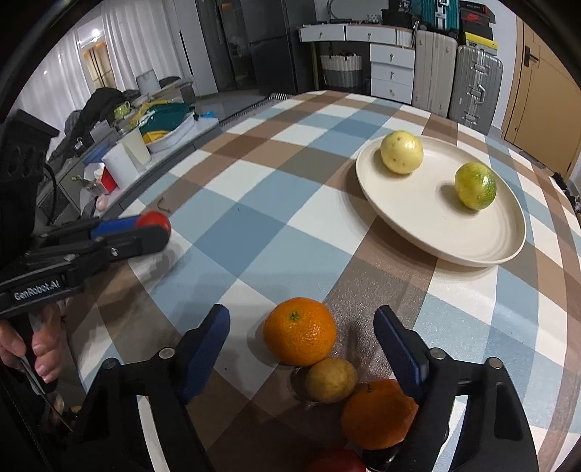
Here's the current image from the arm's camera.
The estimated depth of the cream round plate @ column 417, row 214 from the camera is 18.9 centimetres.
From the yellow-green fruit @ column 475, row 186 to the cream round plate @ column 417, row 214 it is 7.0 centimetres.
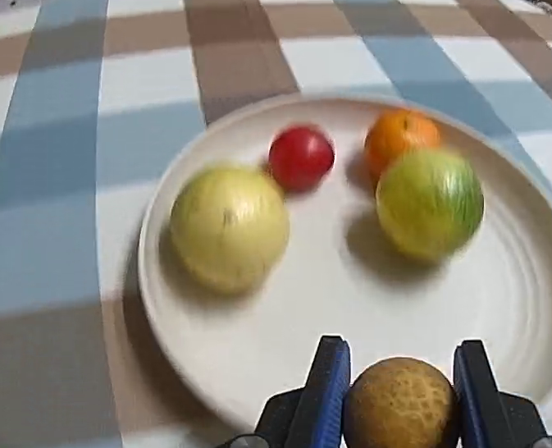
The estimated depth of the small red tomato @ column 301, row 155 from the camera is 28.8 centimetres.
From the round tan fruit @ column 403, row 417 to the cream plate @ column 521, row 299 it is 19.4 centimetres.
